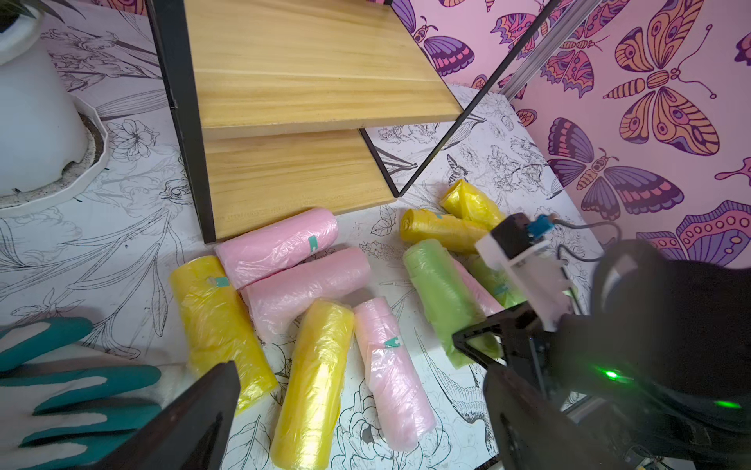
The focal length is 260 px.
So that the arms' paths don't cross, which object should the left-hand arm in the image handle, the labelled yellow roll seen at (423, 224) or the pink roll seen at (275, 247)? the pink roll
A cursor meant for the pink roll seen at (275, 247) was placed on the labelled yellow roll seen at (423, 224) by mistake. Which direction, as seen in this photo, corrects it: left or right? left
